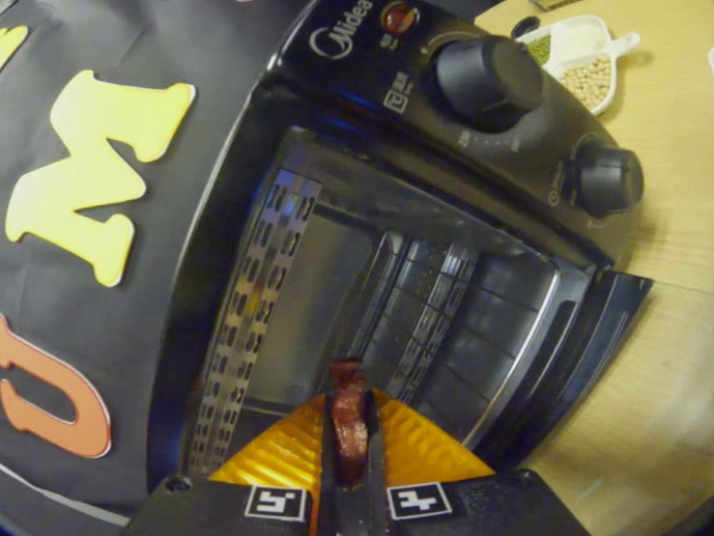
Prompt: From where this photo was taken, how far away is the oven door at pixel <580, 351>?
[A] 26.0 centimeters [B] 13.2 centimeters
Response: B

Prompt: how far away is the black toaster oven at pixel <342, 227> from the camera in this shot
[A] 9.0 centimeters [B] 31.5 centimeters [C] 4.8 centimeters [D] 16.8 centimeters
Response: B

Prompt: Measure the straight-line distance from the oven door at pixel <580, 351> to pixel <353, 28>.
[A] 5.8 centimeters [B] 10.1 centimeters [C] 17.8 centimeters [D] 31.4 centimeters
Response: C

Prompt: Compute the depth of the small red lamp at pixel <399, 17> in camera coordinates.
[A] 7.2 centimeters [B] 11.9 centimeters [C] 19.5 centimeters [D] 4.4 centimeters
Response: A

Prompt: Which of these two is further from the camera: pixel <627, 231>, pixel <354, 109>?
[A] pixel <354, 109> [B] pixel <627, 231>
Response: B

